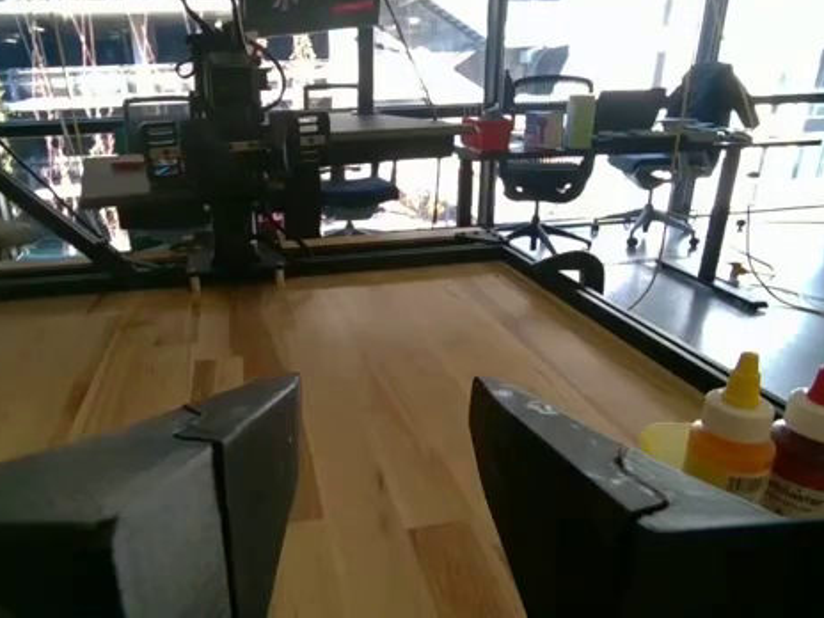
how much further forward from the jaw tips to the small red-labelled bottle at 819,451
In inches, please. 4.9 inches.
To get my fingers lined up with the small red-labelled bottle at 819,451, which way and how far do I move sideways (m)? 0.207 meters to the right.
